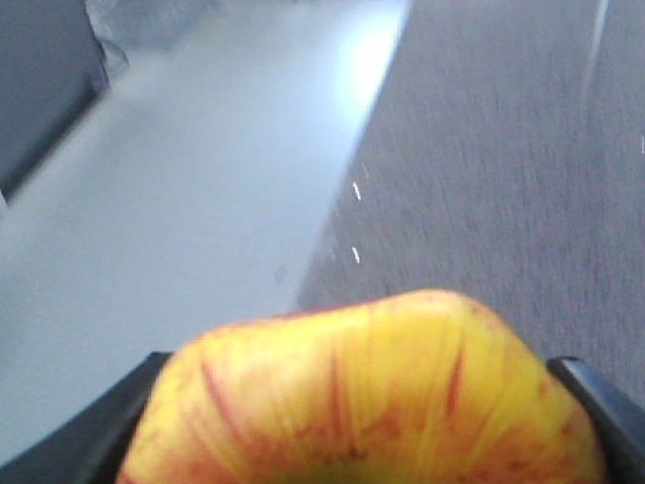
the point at 311,20 or the apple at 358,432 farther away - the point at 311,20
the point at 480,391 or the point at 125,53 farther away - the point at 125,53
the point at 434,381 or the point at 186,72 farther away - the point at 186,72
the point at 201,92 or the point at 635,167 farther away - the point at 201,92
the point at 434,381 to the point at 635,167 straight line - 0.67 metres
the point at 125,53 distance from the apple at 358,432 - 2.72 metres
